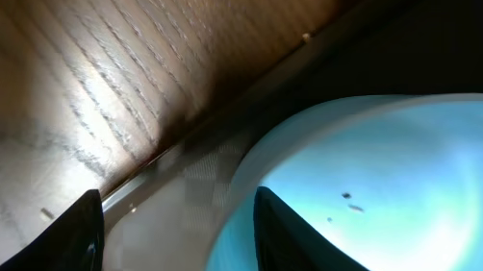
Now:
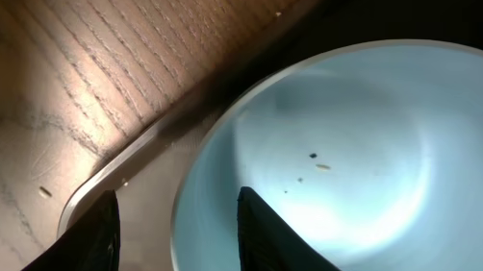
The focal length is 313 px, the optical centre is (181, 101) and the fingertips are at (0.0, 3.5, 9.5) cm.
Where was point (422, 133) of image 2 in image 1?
[466, 174]
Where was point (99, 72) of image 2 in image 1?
[109, 91]
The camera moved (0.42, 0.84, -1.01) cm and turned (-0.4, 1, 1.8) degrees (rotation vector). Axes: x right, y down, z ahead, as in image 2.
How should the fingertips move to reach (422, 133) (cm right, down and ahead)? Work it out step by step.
Match in image 1: (466, 174)
Lens distortion: small
Corrected for the turn = (466, 174) rotated by (0.4, -1, -1.8) degrees = (458, 162)
Shift in x = 458 - 422 = 36 px
Pixels from centre = 458 - 181 = 277 px
Depth = (focal length * move right - pixels from centre * move ahead) / shift = (313 * 0.42 - 277 * (-1.01)) / 36 = (131.46 - (-279.77)) / 36 = 411.23 / 36 = 11.4 cm
Right of the camera = (x - centre x) * depth / focal length = (422 - 181) * 11.4 / 313 = 8.8 cm
Down from the camera = (y - centre y) * depth / focal length = (133 - 101) * 11.4 / 313 = 1.2 cm
Offset = (right, down, depth) - fingertips = (8.8, 1.2, 11.4) - (0.0, 3.5, 9.5) = (8.8, -2.3, 1.9) cm
Between the fingers? no
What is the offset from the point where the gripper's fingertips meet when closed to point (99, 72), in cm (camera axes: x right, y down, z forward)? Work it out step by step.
Match in image 1: (109, 91)
Lens distortion: small
Corrected for the turn = (109, 91) rotated by (0.4, -1, -1.8) degrees = (103, 91)
Shift in y = 91 - 72 = 19 px
Pixels from centre = 91 - 101 = -10 px
Depth = (focal length * move down - pixels from centre * move ahead) / shift = (313 * 0.84 - (-10) * (-1.01)) / 19 = (262.92 - 10.1) / 19 = 252.82 / 19 = 13.3 cm
Right of the camera = (x - centre x) * depth / focal length = (99 - 181) * 13.3 / 313 = -3.5 cm
Down from the camera = (y - centre y) * depth / focal length = (72 - 101) * 13.3 / 313 = -1.2 cm
Offset = (right, down, depth) - fingertips = (-3.5, -1.2, 13.3) - (0.0, 3.5, 9.5) = (-3.5, -4.7, 3.8) cm
Between the fingers? no
